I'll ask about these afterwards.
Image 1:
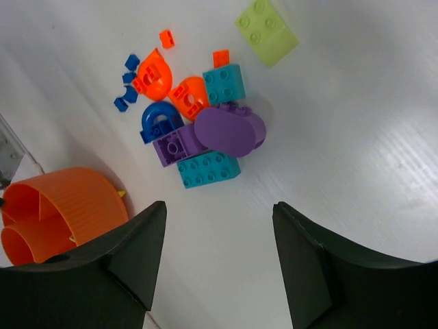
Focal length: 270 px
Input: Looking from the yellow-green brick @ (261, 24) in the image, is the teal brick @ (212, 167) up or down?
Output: down
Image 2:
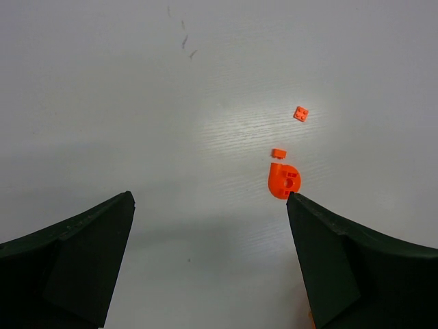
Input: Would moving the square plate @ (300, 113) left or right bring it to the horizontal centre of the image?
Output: left
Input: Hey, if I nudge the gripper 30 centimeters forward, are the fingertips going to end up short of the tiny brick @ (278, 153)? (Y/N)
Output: N
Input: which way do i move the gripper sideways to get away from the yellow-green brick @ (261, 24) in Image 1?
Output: left
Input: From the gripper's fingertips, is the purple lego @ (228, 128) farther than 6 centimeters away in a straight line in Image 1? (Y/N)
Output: Y
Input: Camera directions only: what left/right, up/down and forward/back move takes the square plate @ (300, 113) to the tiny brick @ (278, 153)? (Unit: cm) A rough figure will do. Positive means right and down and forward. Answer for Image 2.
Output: -3, 5, -1
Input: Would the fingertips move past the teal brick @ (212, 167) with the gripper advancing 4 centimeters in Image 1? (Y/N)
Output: N
